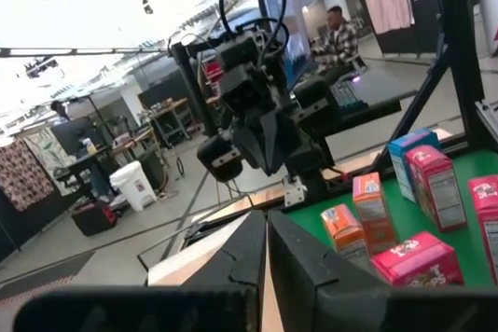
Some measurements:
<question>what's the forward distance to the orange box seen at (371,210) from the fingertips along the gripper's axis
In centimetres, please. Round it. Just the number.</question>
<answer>31</answer>
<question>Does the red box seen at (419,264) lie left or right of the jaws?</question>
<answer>right</answer>
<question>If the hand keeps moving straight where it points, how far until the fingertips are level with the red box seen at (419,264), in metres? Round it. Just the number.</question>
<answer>0.15</answer>
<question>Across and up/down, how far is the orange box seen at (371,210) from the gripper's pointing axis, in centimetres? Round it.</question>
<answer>19 to the right, 15 down</answer>
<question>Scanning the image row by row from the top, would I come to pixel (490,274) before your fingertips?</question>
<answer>no</answer>
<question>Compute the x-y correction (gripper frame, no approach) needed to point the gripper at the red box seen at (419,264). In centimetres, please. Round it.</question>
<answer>17 to the right, 13 down</answer>
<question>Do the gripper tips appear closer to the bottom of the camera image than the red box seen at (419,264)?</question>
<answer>no</answer>
